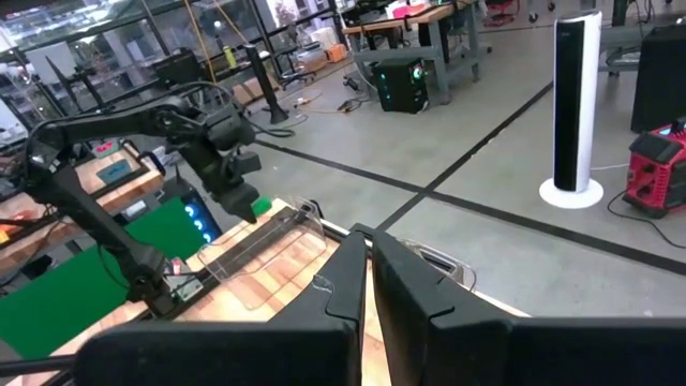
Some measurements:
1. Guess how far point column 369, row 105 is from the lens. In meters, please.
Around 4.0 metres
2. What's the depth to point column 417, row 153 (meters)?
Around 2.8 metres
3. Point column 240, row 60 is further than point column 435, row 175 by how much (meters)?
Around 1.7 metres
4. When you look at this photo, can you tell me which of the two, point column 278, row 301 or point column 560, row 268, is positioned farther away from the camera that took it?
Point column 560, row 268
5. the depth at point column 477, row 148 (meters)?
Around 2.6 metres
